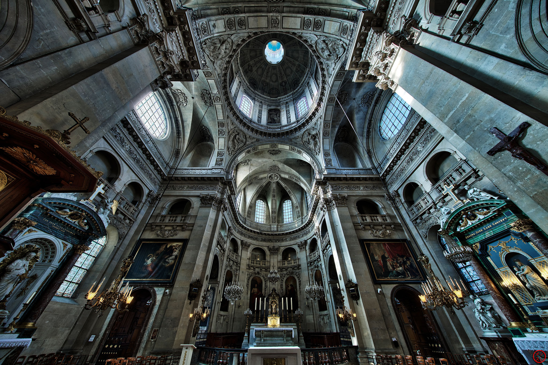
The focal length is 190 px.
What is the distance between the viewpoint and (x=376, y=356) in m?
8.22

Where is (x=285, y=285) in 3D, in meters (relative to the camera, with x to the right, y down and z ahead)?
(1.21, 10.79, 20.09)

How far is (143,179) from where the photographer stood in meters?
13.5

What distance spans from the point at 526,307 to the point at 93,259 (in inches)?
763

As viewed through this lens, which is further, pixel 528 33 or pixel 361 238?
pixel 361 238

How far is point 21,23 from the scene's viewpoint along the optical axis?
16.3ft

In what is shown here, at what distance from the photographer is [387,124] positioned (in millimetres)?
16109

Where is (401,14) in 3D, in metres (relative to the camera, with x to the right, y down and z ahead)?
(5.27, -6.94, 7.96)

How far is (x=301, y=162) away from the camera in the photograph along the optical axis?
78.9 feet

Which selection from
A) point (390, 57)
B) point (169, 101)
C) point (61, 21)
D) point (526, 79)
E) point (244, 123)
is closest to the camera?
point (526, 79)

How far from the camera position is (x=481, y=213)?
27.0 ft

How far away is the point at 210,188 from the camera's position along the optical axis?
15.8 m

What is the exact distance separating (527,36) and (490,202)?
19.0 ft

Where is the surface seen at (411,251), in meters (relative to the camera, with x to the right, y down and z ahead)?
(8.81, 4.42, 12.34)

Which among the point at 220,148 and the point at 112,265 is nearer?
the point at 112,265

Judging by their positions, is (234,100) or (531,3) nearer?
(531,3)

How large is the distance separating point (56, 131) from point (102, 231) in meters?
6.92

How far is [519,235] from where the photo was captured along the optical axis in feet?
24.3

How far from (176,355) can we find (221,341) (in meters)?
4.31

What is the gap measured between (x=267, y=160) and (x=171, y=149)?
10.3 metres

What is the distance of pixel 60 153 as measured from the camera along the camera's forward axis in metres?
4.27

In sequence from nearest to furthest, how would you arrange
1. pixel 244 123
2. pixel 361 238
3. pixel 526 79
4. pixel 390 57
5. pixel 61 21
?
pixel 526 79 < pixel 61 21 < pixel 390 57 < pixel 361 238 < pixel 244 123

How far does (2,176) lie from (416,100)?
12331 mm
